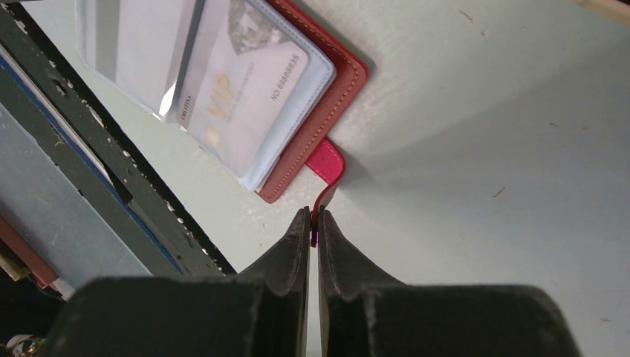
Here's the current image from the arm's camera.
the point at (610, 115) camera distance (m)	0.10
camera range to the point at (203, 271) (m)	0.29
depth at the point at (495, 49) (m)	0.11
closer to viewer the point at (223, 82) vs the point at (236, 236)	point at (223, 82)
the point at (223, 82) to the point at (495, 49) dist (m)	0.12
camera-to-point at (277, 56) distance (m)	0.14
